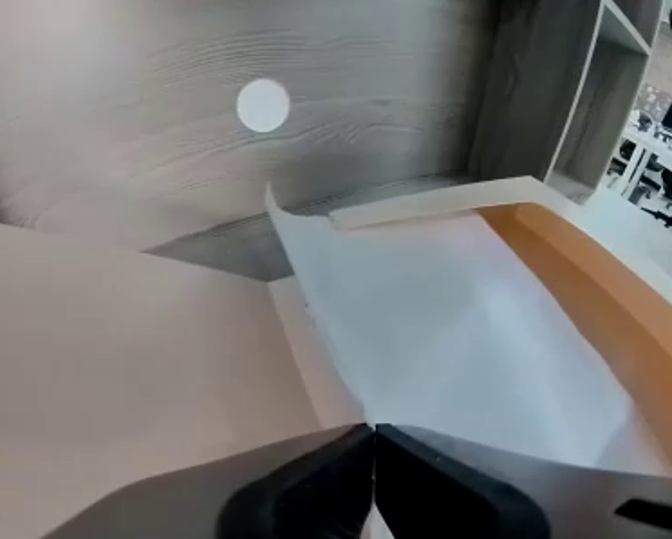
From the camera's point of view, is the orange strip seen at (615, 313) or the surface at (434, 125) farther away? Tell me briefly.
The more distant is the surface at (434, 125).
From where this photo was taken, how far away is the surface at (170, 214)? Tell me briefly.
I'd say 26.3 centimeters.
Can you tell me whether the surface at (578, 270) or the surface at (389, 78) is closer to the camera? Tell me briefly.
The surface at (578, 270) is nearer the lens.
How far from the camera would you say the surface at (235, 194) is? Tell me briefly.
Roughly 28.3 centimeters.
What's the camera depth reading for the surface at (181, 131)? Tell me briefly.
22.2 centimeters, roughly.
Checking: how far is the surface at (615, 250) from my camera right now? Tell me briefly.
Around 15.5 centimeters.
